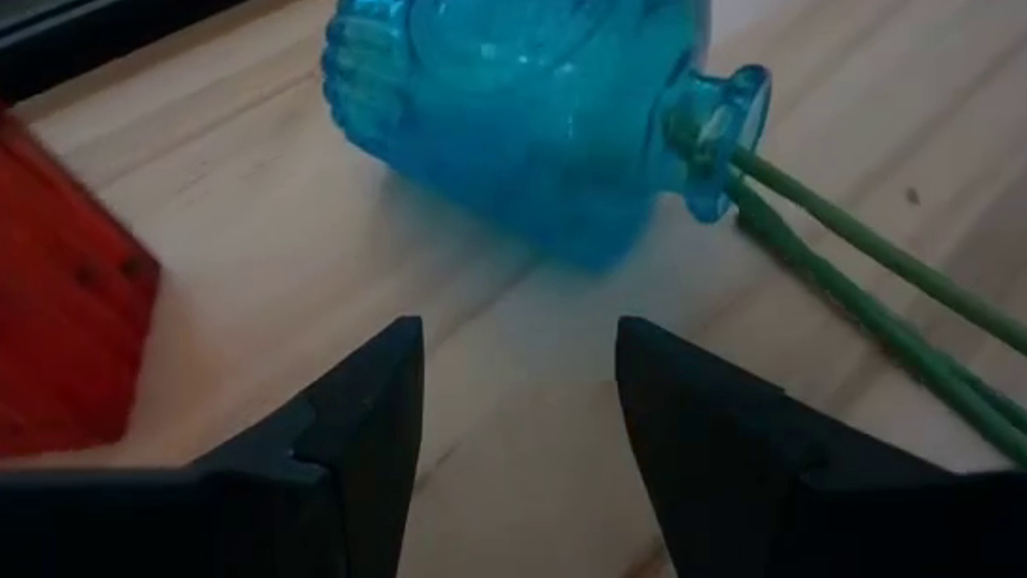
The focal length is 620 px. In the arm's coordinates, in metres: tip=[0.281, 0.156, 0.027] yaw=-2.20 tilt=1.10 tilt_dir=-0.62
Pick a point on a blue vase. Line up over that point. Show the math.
Blue vase: pixel (514, 82)
Going straight down, the gripper lands at: (521, 422)
Error right in the image ~ 0.000 m
Error up in the image ~ 0.043 m
Image right, in the arm's axes = (cos(yaw), sin(yaw)) = (cos(-2.20), sin(-2.20)) = (-0.589, -0.808)
Image up, in the arm's axes = (-sin(yaw), cos(yaw)) = (0.808, -0.589)
Move = error right * image right + error up * image up = 0.000 * (-0.589, -0.808) + 0.043 * (0.808, -0.589) = (0.035, -0.025) m
Goal = tip + move = (0.281, 0.156) + (0.035, -0.025) = (0.316, 0.131) m
Length of the move = sqrt(0.035**2 + (-0.025)**2) = 0.043 m
Lined up already (within 0.02 m)? 0.043 >= 0.02, so no
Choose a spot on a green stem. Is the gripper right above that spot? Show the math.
Green stem: pixel (1024, 338)
Going straight down, the gripper lands at: (521, 422)
Error right in the image ~ 0.113 m
Error up in the image ~ 0.015 m
Image right, in the arm's axes = (cos(yaw), sin(yaw)) = (cos(-2.20), sin(-2.20)) = (-0.589, -0.808)
Image up, in the arm's axes = (-sin(yaw), cos(yaw)) = (0.808, -0.589)
Move = error right * image right + error up * image up = 0.113 * (-0.589, -0.808) + 0.015 * (0.808, -0.589) = (-0.054, -0.100) m
Goal = tip + move = (0.281, 0.156) + (-0.054, -0.100) = (0.227, 0.056) m
Length of the move = sqrt((-0.054)**2 + (-0.100)**2) = 0.114 m
Lined up (within 0.02 m)? 0.114 >= 0.02, so no
